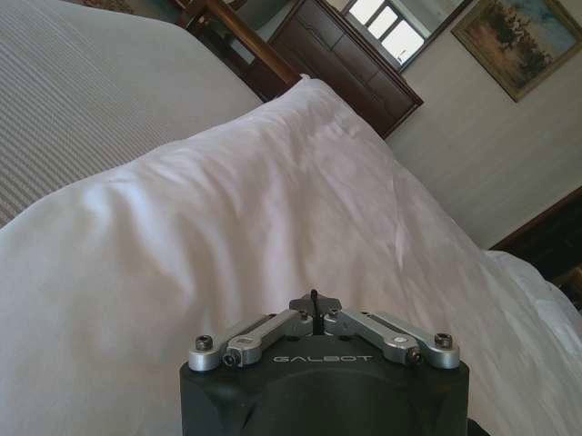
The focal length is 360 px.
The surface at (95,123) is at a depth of 21.4 inches.
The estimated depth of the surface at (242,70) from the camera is 116.2 inches.
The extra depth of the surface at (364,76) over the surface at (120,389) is 98.4 inches.
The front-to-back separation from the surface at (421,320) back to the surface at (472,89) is 100.9 inches.
